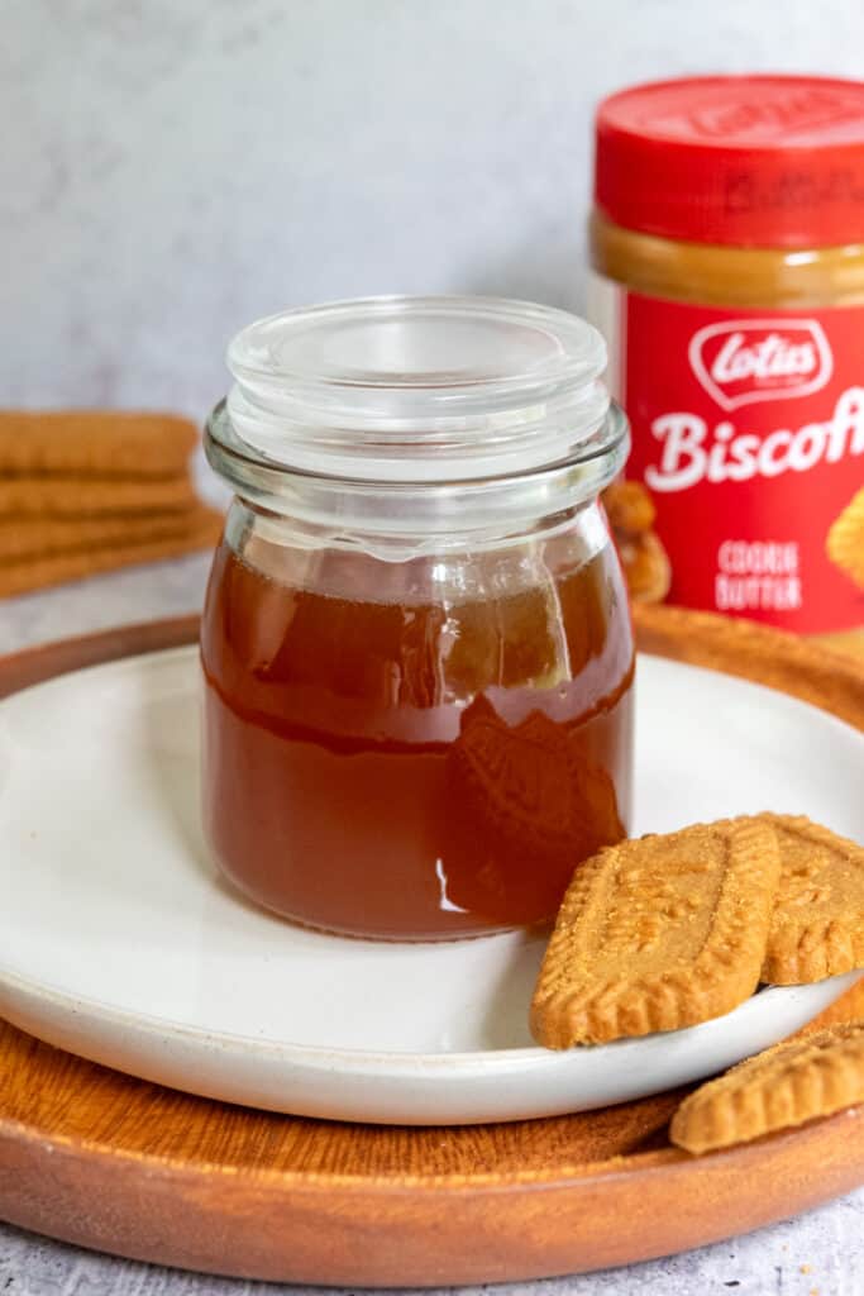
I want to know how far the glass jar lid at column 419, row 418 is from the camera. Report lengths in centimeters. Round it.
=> 44 cm.
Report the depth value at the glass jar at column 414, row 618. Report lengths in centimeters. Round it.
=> 45 cm.
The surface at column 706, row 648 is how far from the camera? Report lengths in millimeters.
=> 583 mm.
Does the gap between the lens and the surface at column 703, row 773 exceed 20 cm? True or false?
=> True.
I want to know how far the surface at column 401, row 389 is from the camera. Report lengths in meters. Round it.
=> 0.44 m.
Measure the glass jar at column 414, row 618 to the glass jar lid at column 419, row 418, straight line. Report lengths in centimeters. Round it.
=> 3 cm.
